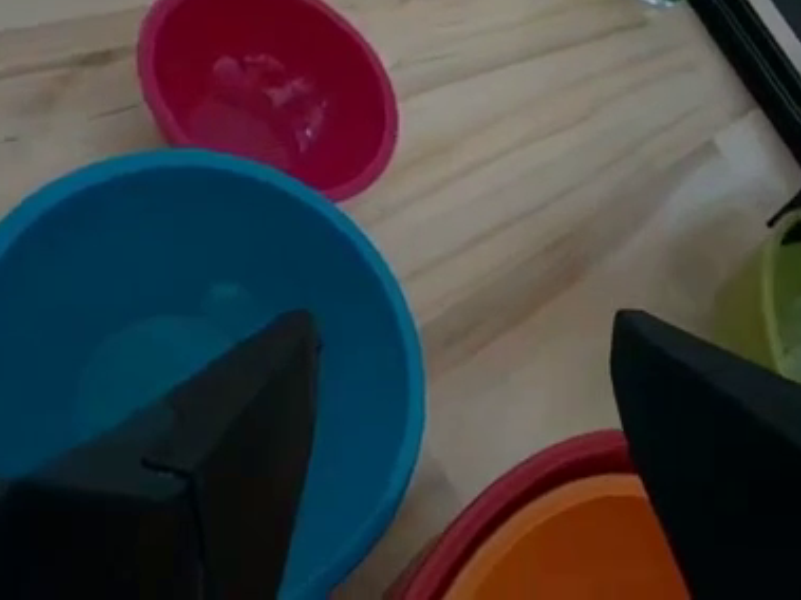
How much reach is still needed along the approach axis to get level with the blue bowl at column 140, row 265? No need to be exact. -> about 137 mm
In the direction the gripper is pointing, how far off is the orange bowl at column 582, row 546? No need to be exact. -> about 92 mm
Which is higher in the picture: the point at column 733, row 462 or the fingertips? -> the fingertips
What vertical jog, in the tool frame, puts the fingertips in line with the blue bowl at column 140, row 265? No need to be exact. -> 45 mm down
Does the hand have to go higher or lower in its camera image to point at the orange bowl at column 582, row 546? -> down
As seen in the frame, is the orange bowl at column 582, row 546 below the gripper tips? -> yes
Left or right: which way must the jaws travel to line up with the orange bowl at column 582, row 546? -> right
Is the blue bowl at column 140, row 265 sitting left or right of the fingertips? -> left
